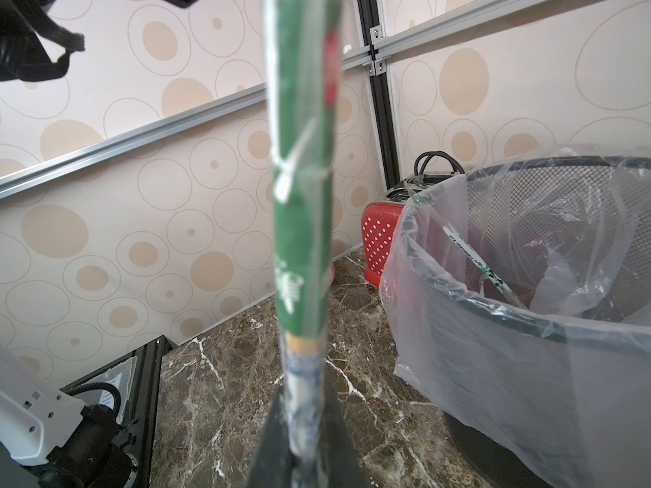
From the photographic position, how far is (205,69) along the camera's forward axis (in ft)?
1.724

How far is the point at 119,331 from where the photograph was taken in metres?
0.619

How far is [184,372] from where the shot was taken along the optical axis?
1.825 ft

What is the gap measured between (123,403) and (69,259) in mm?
299

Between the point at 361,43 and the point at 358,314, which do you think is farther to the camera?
the point at 361,43

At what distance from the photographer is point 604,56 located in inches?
14.17

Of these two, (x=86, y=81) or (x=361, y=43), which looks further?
(x=361, y=43)

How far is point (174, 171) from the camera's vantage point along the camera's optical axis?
0.560m

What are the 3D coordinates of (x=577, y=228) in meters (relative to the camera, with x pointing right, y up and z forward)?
(0.263, 0.016, 0.309)

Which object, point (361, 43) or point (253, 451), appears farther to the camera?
point (361, 43)

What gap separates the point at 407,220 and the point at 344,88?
52.0cm

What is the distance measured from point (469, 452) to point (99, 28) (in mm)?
805

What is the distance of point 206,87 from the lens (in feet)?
1.761

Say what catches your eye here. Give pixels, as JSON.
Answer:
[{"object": "packaging", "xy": [303, 211]}, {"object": "grey mesh bin", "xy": [548, 295]}]

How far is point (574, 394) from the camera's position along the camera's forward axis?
0.555 ft

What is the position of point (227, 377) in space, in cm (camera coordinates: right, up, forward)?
(-19.3, -24.3, 52.0)

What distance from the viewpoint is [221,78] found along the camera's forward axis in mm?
544

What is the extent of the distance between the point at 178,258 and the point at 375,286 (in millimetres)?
465
